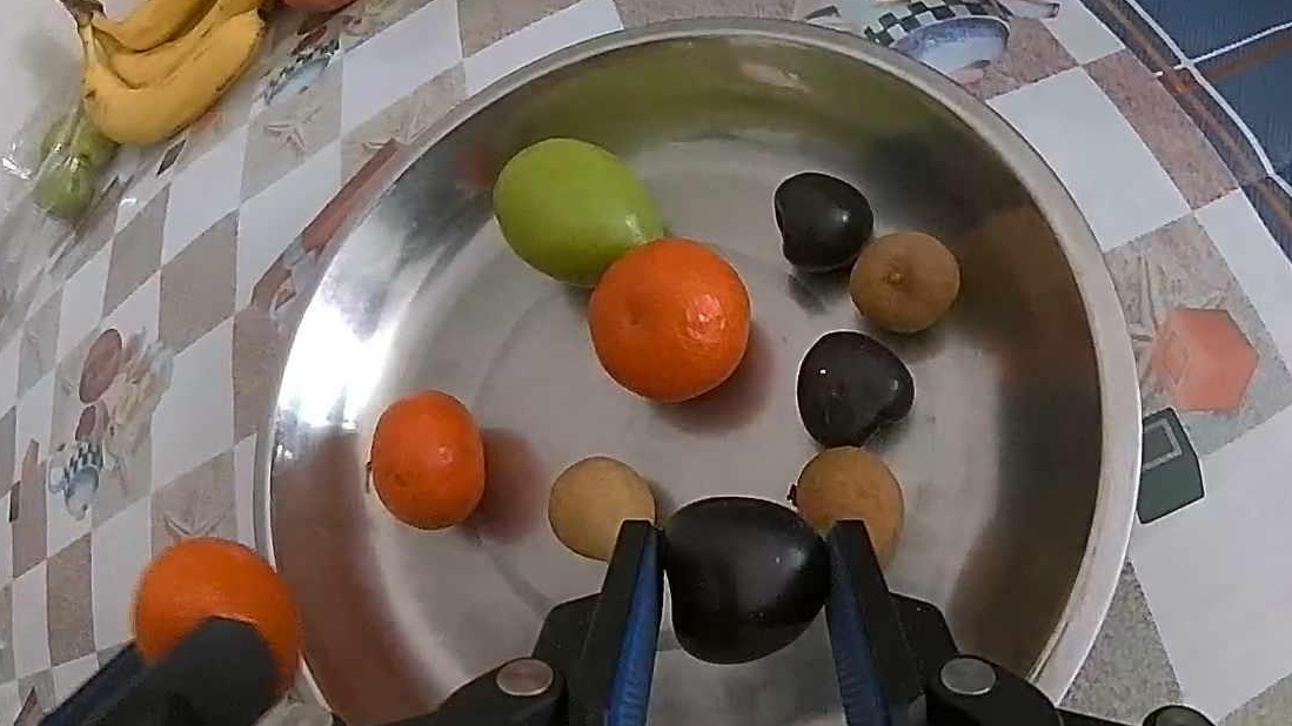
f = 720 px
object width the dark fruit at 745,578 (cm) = 2.6
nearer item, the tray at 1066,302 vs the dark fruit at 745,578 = dark fruit
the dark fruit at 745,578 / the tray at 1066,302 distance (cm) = 9.5
